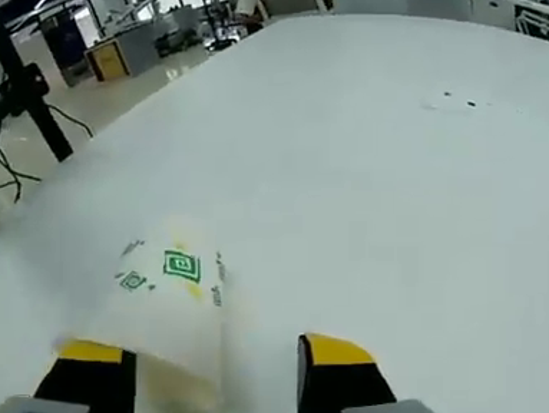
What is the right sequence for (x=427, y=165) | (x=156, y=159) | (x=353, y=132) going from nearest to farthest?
(x=427, y=165) → (x=353, y=132) → (x=156, y=159)

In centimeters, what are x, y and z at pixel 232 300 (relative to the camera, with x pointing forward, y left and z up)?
(16.7, 2.3, -5.4)

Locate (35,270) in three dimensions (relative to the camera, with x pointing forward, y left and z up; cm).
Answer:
(20.5, 21.2, -6.3)

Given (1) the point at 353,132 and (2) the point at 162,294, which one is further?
(1) the point at 353,132

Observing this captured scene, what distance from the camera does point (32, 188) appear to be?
0.328 m

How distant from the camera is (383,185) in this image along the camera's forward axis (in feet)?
0.704

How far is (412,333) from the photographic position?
0.133m

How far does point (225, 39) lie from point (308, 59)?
4.048 metres

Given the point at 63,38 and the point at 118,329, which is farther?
the point at 63,38

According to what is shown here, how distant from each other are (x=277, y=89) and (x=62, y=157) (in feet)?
1.285

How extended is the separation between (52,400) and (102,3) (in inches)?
261.47

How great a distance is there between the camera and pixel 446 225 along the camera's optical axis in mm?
176

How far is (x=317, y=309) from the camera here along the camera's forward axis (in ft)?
0.506

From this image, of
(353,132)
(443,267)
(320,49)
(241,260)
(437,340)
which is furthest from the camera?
(320,49)

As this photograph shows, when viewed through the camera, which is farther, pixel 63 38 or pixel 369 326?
pixel 63 38

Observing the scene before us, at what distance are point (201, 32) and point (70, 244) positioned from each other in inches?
199.95

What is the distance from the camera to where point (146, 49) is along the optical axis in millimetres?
3768

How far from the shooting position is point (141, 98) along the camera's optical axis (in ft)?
9.456

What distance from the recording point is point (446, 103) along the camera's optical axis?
28.7 cm

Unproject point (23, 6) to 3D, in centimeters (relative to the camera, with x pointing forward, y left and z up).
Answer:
(323.6, 458.4, 387.9)

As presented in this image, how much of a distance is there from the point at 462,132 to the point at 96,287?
341 millimetres

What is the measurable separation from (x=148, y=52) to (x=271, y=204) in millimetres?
4656

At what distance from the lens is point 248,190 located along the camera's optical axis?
0.781ft
